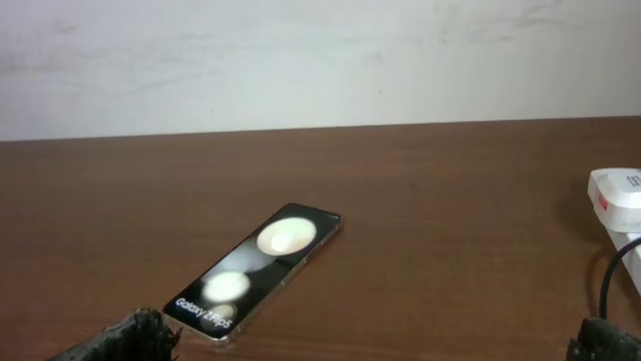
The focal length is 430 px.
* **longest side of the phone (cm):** 16.3
